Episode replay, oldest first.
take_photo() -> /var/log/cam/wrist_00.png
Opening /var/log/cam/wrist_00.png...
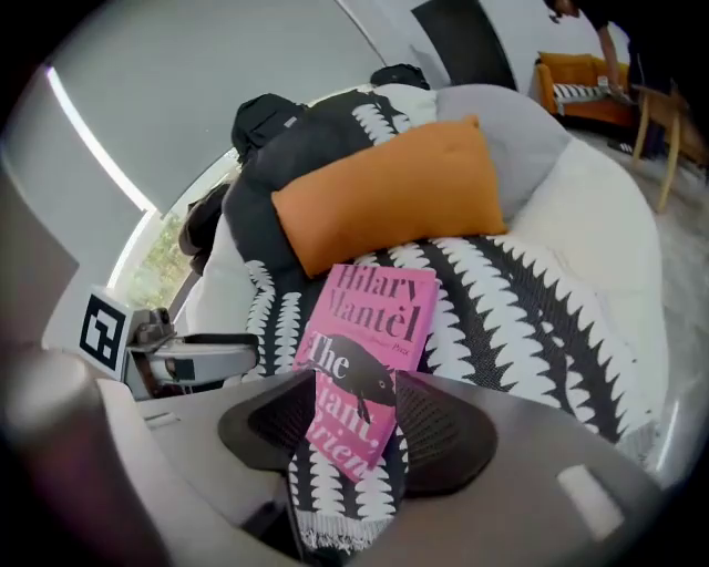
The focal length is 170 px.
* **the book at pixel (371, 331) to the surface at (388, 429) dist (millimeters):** 101
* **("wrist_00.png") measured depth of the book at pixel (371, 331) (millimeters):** 184
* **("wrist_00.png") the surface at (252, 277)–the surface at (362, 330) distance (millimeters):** 275
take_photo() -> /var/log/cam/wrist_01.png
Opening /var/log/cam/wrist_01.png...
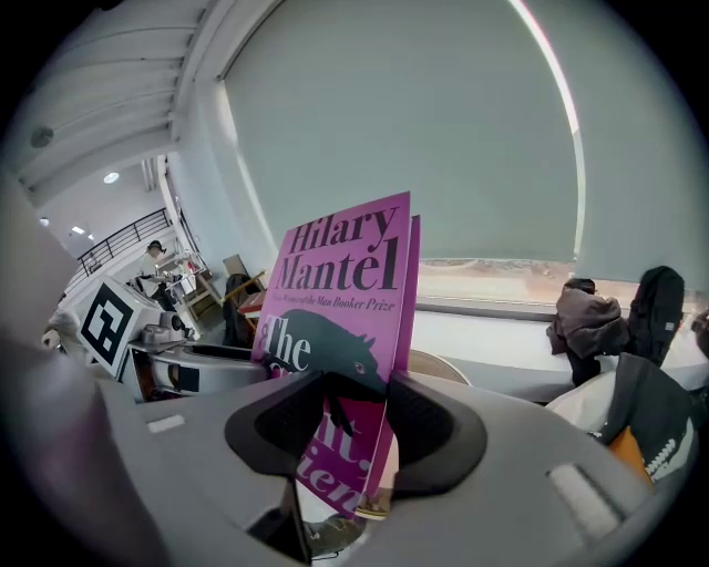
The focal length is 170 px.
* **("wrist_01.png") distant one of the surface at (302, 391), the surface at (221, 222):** surface at (221, 222)
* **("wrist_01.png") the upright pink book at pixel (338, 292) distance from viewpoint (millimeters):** 119
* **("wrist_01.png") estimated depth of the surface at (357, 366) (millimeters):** 102
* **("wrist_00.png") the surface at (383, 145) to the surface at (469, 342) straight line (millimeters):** 260
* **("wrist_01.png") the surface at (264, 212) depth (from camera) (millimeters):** 1103
